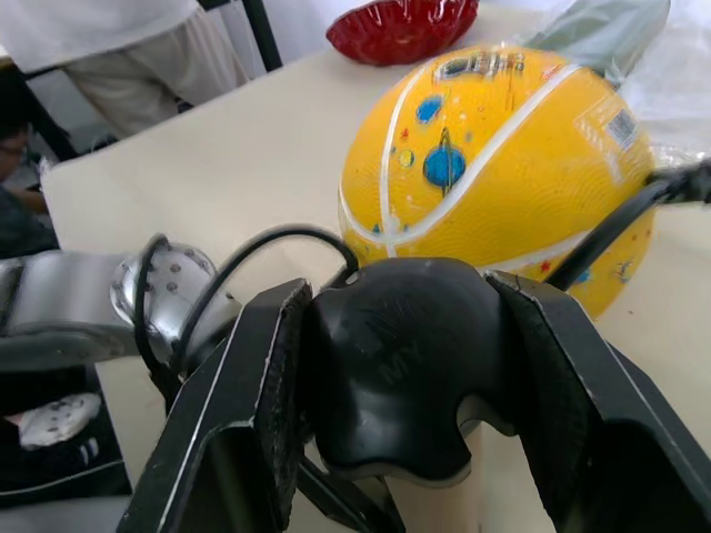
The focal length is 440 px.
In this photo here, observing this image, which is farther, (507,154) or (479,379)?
(507,154)

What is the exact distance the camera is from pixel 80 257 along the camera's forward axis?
0.841ft

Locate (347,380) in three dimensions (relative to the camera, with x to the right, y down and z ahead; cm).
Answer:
(-0.1, 1.9, 7.2)

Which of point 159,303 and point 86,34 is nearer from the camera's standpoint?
point 159,303

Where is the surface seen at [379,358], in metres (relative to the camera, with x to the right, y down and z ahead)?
(0.004, 0.015, 0.072)

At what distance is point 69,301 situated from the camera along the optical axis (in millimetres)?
242

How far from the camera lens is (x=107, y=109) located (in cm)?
104.7

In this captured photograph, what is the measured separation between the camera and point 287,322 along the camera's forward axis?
77mm

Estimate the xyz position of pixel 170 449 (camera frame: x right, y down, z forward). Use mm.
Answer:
(-24, 24, 56)

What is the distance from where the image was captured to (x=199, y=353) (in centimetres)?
21.8

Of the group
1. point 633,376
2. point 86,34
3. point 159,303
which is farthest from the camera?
point 86,34

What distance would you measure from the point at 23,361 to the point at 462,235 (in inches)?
10.11

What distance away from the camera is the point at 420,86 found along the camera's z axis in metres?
0.23

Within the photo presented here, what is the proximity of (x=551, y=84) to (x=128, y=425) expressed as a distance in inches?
13.27

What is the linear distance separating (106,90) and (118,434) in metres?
0.98

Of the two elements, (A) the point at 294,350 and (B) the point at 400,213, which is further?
(B) the point at 400,213

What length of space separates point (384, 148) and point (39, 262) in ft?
0.69

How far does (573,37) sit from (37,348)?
0.55m

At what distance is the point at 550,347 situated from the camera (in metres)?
0.07

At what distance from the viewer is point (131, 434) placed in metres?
0.30

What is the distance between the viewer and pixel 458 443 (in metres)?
0.07

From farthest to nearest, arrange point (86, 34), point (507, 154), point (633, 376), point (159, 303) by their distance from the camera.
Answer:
point (86, 34) > point (159, 303) > point (507, 154) > point (633, 376)

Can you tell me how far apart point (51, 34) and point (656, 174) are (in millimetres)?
1125
